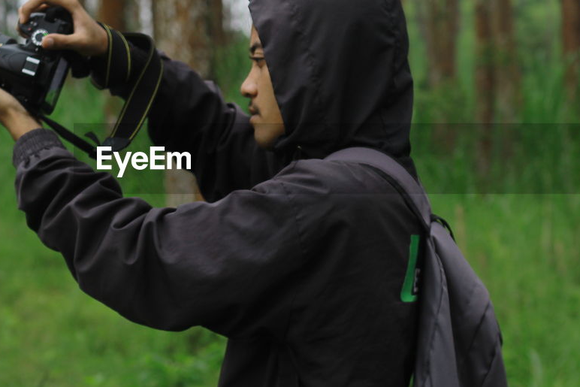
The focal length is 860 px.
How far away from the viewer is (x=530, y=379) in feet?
16.3

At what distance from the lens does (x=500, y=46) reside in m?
11.8

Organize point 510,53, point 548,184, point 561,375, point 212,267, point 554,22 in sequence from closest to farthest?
point 212,267 → point 561,375 → point 548,184 → point 510,53 → point 554,22

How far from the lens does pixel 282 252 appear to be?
5.42 ft

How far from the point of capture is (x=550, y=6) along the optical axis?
38.2 meters

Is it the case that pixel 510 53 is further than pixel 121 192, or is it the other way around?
pixel 510 53

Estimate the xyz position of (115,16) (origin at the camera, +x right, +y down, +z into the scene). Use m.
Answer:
(-1.71, -1.74, 8.24)

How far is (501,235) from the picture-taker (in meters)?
6.62

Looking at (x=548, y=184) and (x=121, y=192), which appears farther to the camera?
(x=548, y=184)

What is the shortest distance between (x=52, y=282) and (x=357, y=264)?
5502 millimetres

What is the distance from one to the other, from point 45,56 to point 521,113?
6.93 metres

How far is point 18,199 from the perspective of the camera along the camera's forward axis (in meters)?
1.80

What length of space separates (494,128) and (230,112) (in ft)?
18.8

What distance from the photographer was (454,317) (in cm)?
189

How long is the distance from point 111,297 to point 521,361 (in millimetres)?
3904

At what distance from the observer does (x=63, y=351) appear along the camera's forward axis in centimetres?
555

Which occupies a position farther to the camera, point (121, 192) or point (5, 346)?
point (5, 346)

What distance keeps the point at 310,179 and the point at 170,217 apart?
0.95ft

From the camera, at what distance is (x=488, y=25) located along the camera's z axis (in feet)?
40.5

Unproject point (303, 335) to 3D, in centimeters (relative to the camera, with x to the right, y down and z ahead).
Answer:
(3, 28, 174)

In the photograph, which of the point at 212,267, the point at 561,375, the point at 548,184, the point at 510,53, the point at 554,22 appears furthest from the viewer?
the point at 554,22

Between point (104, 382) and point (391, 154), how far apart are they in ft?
11.4

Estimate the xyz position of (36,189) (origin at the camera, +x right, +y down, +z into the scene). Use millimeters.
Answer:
(-520, -7, 1727)
